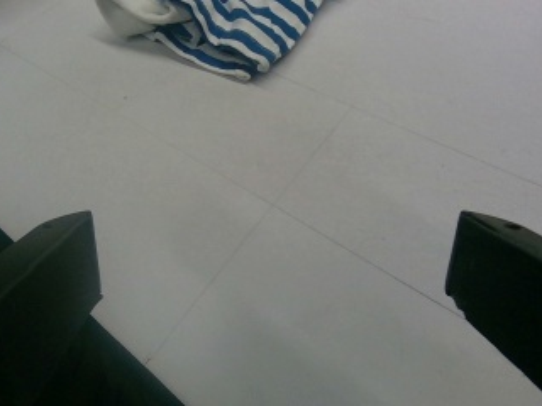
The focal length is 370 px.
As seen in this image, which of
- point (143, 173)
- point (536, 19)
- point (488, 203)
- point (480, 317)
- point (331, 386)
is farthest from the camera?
point (536, 19)

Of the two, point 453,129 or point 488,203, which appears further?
point 453,129

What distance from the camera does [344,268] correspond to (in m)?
0.197

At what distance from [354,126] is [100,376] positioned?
20.5 centimetres

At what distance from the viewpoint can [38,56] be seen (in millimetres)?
300

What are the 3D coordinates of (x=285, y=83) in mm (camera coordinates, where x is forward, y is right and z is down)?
(268, 10, -86)

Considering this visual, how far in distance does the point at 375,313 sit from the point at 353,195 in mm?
68

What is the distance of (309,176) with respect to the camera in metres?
0.226

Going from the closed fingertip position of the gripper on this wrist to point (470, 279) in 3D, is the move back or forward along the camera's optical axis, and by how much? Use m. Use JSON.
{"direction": "back", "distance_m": 0.024}

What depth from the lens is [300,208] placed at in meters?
0.216

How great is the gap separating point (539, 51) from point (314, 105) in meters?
0.161

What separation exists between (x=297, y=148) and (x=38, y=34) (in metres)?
0.269

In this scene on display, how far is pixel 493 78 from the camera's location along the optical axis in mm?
260

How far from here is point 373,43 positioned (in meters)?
0.284

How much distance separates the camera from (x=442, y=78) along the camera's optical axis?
0.860 ft

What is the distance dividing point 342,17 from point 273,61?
0.268ft

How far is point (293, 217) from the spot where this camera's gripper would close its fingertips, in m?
0.101

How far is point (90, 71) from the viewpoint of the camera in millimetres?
286

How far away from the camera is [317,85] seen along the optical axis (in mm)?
265

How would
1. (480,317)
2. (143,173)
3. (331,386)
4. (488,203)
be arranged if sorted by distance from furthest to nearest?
(143,173)
(488,203)
(331,386)
(480,317)

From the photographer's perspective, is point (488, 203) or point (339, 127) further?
point (339, 127)

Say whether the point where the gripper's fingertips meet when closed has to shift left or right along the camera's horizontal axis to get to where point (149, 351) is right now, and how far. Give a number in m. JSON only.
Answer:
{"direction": "left", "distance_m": 0.059}

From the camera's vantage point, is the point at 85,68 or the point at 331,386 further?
the point at 85,68

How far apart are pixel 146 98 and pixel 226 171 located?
0.094 metres

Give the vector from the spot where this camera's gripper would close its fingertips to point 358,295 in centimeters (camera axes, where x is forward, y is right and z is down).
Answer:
(7.6, 4.5, 4.0)

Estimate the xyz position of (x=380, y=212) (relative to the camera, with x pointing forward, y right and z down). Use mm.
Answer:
(212, 60, 5)

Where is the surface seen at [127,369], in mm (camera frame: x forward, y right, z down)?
(174, -70, 82)
